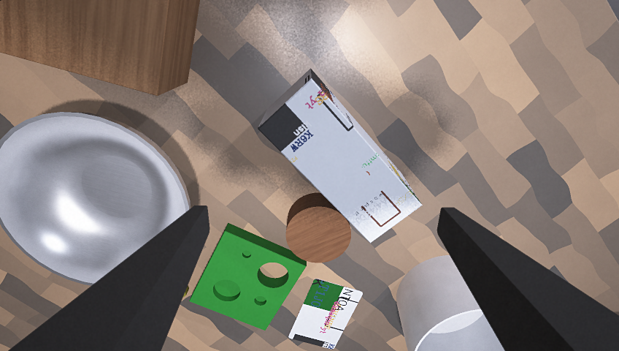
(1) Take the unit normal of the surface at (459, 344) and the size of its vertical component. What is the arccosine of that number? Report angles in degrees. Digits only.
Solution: 86
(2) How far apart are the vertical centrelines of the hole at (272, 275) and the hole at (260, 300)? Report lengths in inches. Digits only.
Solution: 1.3
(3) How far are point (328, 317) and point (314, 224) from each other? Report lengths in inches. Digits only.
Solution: 5.3
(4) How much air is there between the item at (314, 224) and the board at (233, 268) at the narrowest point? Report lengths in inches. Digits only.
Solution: 0.5
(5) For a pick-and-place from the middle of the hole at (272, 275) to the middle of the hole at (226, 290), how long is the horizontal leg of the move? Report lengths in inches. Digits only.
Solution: 2.0
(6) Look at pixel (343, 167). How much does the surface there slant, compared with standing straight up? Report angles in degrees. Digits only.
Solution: 90
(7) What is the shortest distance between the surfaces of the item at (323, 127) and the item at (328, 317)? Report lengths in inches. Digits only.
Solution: 3.6
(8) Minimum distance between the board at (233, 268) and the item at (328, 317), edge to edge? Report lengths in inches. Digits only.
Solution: 0.8
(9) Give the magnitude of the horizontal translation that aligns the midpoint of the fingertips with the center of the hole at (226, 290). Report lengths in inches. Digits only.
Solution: 7.2
